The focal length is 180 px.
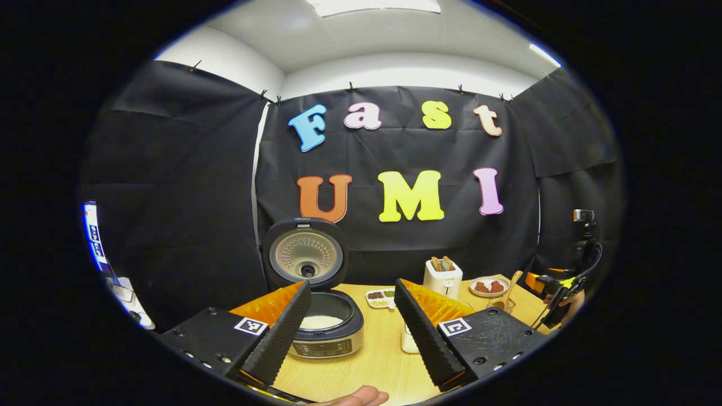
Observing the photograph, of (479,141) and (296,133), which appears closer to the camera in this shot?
(479,141)

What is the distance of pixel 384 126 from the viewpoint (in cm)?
95.6

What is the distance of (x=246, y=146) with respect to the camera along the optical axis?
89.2 cm

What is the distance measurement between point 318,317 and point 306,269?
182mm

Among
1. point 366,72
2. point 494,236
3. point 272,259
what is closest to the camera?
point 272,259

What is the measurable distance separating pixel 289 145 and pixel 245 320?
114.0cm

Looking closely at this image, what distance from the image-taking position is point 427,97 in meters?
0.923

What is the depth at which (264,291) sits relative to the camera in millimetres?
917

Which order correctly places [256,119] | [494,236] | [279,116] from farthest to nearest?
[279,116] → [256,119] → [494,236]

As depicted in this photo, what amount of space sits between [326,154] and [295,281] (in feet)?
2.625

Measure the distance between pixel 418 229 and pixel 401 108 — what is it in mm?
826

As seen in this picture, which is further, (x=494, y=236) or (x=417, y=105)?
(x=417, y=105)

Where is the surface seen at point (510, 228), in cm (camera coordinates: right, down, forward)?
(88.3, 15.5, 77.8)

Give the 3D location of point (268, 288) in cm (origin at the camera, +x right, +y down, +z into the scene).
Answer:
(-59.8, 62.1, 95.0)

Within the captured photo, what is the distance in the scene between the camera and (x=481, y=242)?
0.818 meters

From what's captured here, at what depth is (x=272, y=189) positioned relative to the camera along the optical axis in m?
0.977

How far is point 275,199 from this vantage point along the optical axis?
0.970 metres

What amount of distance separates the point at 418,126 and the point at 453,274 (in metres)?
0.901

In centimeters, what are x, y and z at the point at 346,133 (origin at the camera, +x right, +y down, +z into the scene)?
(-8.0, -47.5, 98.2)

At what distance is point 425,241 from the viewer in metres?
0.884

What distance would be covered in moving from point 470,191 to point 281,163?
1.119 m

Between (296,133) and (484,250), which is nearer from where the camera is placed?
(484,250)

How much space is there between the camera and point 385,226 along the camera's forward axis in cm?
92.8
